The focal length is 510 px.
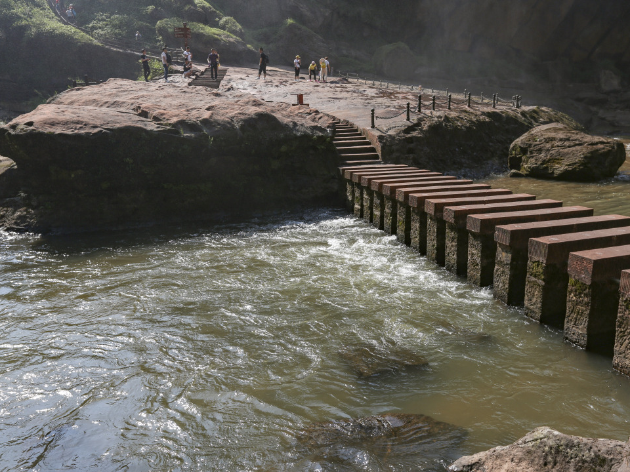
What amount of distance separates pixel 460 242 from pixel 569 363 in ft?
9.76

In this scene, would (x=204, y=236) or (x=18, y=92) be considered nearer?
(x=204, y=236)

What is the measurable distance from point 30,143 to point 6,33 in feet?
109

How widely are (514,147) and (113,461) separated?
1671 centimetres

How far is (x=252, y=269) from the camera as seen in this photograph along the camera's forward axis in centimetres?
854

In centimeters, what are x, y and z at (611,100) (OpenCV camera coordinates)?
(2231, -1018, 3836)

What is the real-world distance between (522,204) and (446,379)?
412cm

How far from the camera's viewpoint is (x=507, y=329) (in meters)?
6.03

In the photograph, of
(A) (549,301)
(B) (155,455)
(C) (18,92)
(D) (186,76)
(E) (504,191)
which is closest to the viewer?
(B) (155,455)

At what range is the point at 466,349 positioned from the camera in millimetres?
5573

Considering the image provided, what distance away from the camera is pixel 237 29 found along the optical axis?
4204 cm

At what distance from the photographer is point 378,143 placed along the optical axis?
49.9 ft

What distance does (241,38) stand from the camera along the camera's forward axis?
42.0 m

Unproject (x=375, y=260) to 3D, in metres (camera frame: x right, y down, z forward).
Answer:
(1.05, 0.43, 8.89)

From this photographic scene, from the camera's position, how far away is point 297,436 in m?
4.18

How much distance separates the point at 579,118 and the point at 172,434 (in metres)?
38.0

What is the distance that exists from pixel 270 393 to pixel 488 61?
150 feet

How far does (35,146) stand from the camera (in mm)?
10992

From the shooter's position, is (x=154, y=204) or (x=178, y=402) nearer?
(x=178, y=402)

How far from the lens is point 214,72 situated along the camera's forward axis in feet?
92.3

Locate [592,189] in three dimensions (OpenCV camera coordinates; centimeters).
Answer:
(789, -131, 1450)

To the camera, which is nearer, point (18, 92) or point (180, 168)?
point (180, 168)

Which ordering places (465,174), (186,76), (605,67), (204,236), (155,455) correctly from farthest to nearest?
(605,67)
(186,76)
(465,174)
(204,236)
(155,455)
